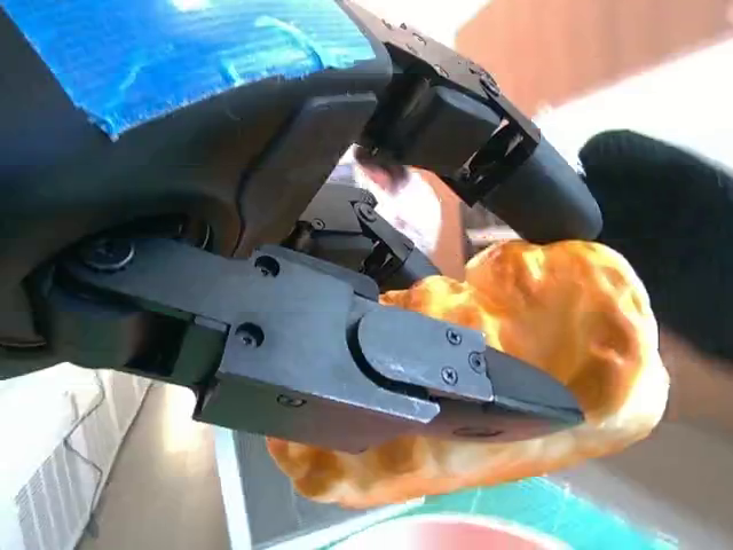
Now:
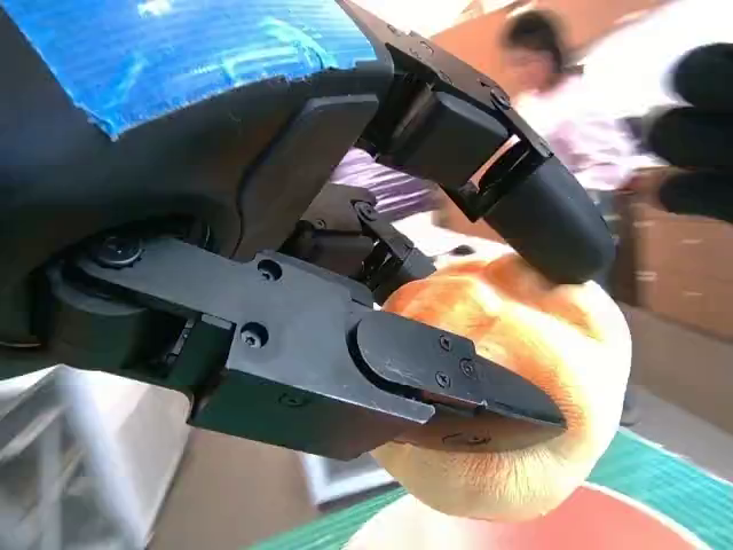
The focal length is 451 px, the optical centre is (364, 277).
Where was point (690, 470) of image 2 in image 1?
[597, 518]
